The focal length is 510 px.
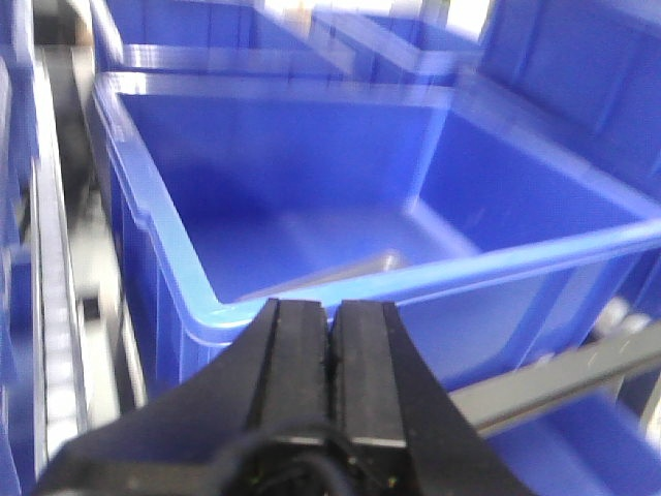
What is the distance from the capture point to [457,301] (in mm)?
359

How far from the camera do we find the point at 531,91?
793mm

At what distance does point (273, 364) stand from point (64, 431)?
39.4cm

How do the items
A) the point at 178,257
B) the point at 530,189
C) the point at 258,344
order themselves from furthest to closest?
the point at 530,189
the point at 178,257
the point at 258,344

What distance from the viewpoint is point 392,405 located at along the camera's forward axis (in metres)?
0.082

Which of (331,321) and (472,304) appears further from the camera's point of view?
(472,304)

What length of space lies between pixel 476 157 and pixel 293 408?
637 mm

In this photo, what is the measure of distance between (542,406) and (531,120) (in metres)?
0.440

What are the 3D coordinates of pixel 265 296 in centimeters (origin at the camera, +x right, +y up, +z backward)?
(-5.5, -7.4, -52.7)

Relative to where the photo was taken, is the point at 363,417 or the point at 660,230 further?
the point at 660,230

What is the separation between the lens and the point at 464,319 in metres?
0.391

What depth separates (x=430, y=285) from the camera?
327 millimetres

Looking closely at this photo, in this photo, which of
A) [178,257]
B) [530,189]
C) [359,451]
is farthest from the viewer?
[530,189]

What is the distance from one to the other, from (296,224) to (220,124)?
16.7 cm

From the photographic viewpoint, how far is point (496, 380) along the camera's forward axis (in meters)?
0.487

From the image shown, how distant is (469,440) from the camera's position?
74mm

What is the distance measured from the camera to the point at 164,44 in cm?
102.1

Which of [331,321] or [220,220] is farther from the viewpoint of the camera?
[220,220]

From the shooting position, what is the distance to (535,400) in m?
0.489

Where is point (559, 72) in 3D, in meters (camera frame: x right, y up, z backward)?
(0.348, 0.220, -0.745)

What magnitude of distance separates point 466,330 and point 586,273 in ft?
0.455

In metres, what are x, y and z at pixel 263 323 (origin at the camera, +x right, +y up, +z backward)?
(-0.011, -0.020, -0.104)

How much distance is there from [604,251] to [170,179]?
17.28 inches
